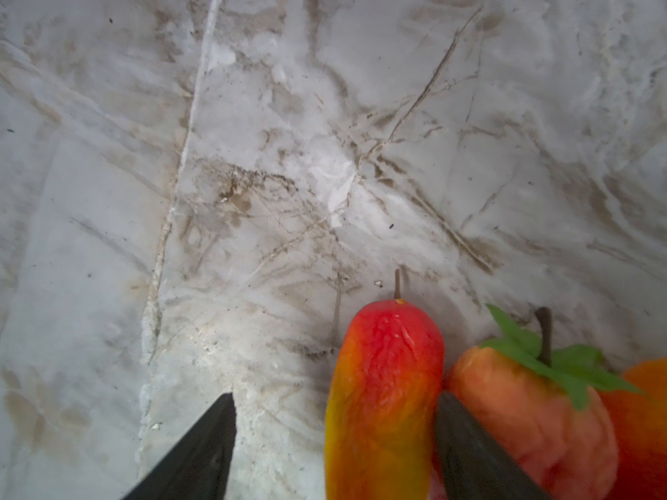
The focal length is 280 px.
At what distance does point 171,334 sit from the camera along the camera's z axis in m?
0.144

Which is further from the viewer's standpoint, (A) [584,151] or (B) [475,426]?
(A) [584,151]

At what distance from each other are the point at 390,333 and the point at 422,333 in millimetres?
12

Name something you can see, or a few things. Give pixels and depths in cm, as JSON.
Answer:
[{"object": "marble tabletop", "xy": [245, 173], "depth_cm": 15.3}, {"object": "strawberry", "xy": [527, 416], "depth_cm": 8.4}]

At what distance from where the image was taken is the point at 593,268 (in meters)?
0.129

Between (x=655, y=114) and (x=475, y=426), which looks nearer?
(x=475, y=426)

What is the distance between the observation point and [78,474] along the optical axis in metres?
0.139

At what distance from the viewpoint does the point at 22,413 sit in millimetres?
146

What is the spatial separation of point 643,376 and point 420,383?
0.298 ft

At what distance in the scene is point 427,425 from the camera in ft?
0.310

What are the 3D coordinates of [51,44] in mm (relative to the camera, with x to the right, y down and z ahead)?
(-179, -122, 178)

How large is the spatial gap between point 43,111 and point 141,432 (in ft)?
0.605

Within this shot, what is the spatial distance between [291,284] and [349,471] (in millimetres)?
76

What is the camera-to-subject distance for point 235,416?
0.311 feet

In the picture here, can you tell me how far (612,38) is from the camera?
0.472 feet

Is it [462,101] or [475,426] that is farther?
[462,101]

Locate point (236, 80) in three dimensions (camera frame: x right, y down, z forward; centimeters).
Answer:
(-5.6, -9.2, 16.1)

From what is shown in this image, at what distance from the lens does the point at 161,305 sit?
0.482 ft
